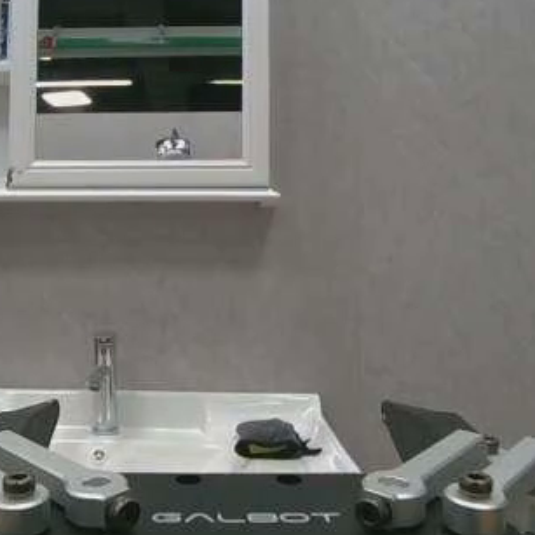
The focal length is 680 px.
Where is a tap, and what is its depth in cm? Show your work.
Pixel: (101, 379)
Edge pixels: (99, 333), (104, 432)
Size in pixels = √((104 − 99)² + (432 − 333)²) = 99 px
True size ≈ 18.6 cm
Distance = focal length × true size / size in pixels = 680 × 18.6 / 99 = 127.8 cm
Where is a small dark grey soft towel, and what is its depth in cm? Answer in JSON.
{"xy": [272, 436], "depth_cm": 110.4}
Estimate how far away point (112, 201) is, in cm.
134.0
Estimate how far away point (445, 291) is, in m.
1.31
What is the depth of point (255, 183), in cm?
122.3
